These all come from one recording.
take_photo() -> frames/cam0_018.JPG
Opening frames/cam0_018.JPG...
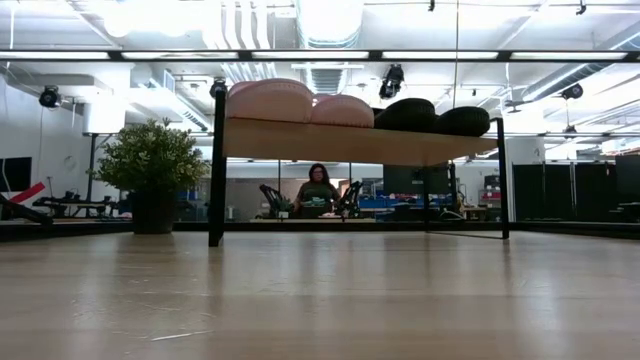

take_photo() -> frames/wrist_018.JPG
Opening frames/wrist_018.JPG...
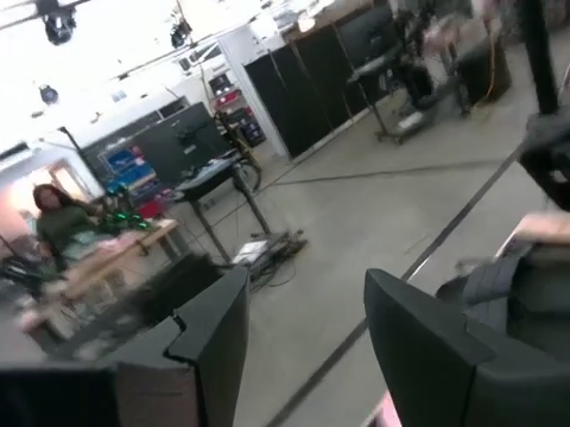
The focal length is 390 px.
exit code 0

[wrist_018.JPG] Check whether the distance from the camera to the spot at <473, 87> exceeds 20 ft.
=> No.
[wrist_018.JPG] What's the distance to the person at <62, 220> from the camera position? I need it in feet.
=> 10 ft.
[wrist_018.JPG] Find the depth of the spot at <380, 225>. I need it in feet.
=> 10 ft.
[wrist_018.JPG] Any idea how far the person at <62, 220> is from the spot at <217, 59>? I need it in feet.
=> 11 ft.
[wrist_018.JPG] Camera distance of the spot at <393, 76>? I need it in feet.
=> 15 ft.
